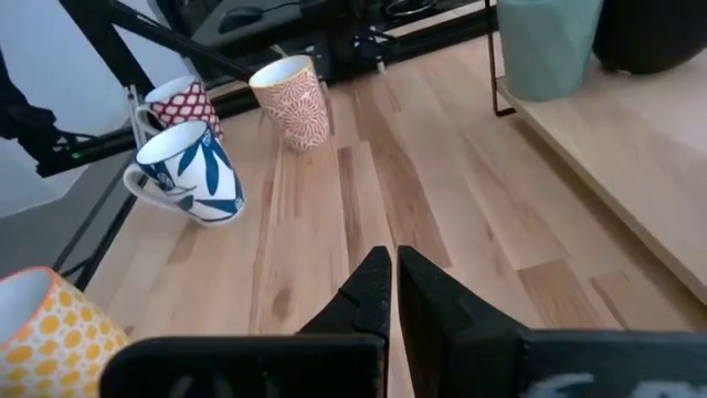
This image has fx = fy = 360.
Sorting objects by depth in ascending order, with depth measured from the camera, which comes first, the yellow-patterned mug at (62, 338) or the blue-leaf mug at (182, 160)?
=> the yellow-patterned mug
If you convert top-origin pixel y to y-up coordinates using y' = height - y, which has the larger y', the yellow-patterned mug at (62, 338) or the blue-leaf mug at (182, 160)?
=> the blue-leaf mug
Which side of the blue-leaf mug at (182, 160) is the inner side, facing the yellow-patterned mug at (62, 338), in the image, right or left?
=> left
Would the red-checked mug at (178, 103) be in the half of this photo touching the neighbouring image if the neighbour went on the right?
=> no
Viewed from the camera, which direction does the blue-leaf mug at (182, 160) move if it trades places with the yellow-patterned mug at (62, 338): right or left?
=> left
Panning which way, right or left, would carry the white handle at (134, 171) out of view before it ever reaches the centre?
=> right
